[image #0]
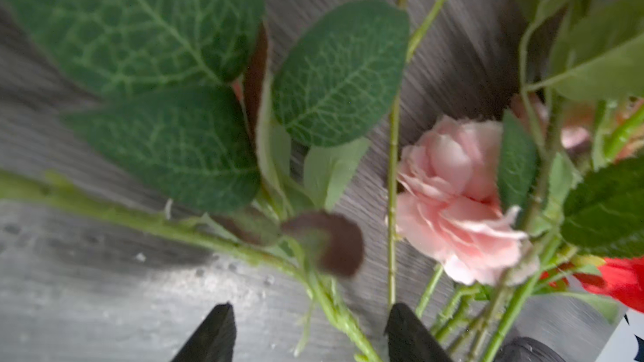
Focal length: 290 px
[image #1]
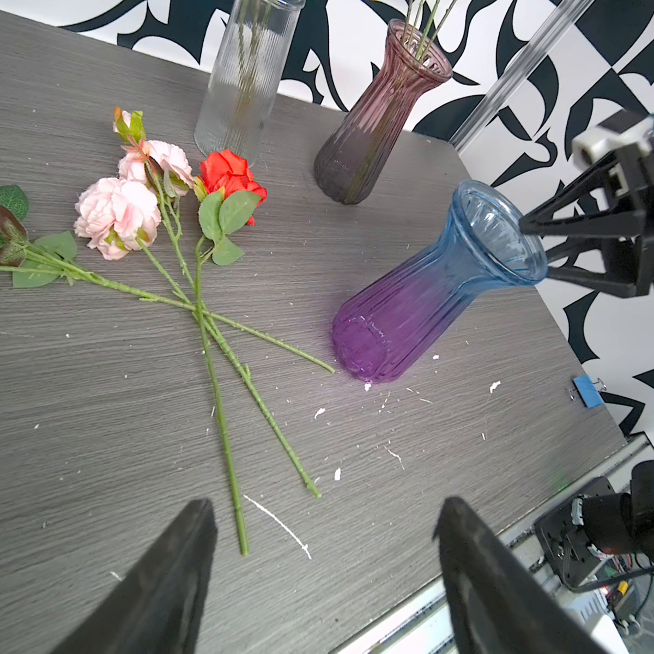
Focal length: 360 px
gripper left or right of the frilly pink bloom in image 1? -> right
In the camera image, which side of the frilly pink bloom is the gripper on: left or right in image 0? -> left
